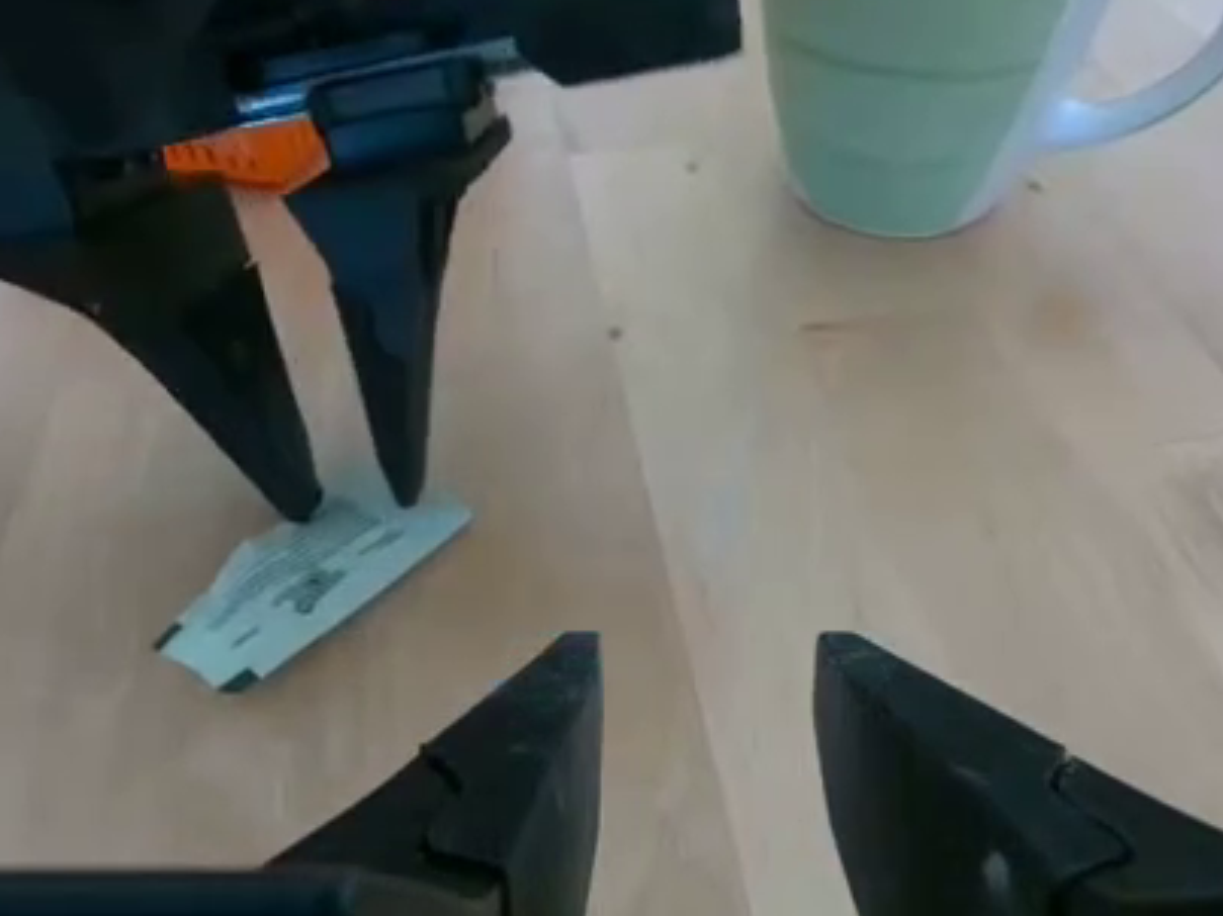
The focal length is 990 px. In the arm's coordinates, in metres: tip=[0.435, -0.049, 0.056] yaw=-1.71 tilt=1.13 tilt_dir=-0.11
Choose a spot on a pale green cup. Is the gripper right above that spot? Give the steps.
Pale green cup: at (924, 40)
Going straight down, the gripper lands at: (699, 899)
Error right in the picture ≈ 0.060 m
Error up in the picture ≈ 0.166 m
Picture right, in the arm's axes = (cos(yaw), sin(yaw)) = (cos(-1.71), sin(-1.71)) = (-0.139, -0.990)
Picture up, in the arm's axes = (-sin(yaw), cos(yaw)) = (0.990, -0.139)
Move = error right * picture right + error up * picture up = 0.060 * (-0.139, -0.990) + 0.166 * (0.990, -0.139) = (0.156, -0.082) m
New position = tip + move = (0.435, -0.049) + (0.156, -0.082) = (0.591, -0.131) m
Distance to move = sqrt(0.156^2 + (-0.082)^2) = 0.176 m
Lined up (within 0.02 m)? 0.176 >= 0.02, so no
